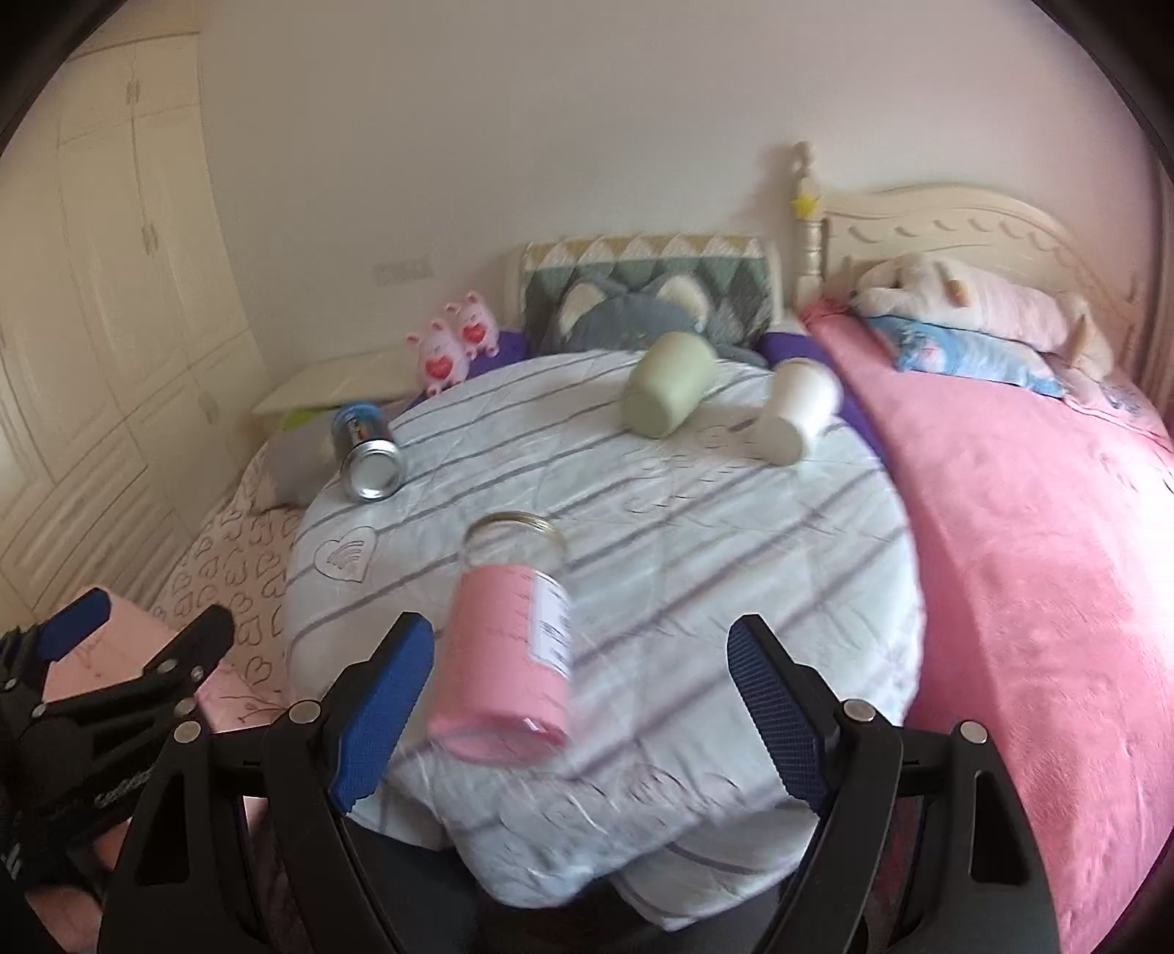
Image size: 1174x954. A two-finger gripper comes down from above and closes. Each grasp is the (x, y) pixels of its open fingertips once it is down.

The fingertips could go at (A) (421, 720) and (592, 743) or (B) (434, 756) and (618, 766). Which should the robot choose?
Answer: A

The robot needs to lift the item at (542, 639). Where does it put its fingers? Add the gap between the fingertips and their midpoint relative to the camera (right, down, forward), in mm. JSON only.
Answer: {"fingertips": [[434, 666], [591, 662]], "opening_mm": 85, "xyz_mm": [-36, 85, 222]}

